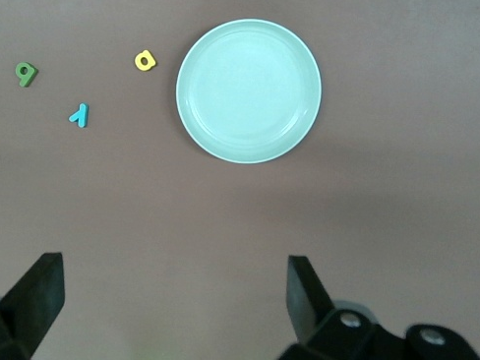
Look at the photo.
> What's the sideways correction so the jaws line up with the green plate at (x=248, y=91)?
right by 0.077 meters
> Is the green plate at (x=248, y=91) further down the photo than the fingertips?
no
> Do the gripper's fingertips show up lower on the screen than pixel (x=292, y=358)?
no
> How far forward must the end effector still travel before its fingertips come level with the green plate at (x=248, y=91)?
about 0.386 meters
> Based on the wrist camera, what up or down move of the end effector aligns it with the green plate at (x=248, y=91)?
up by 0.063 meters
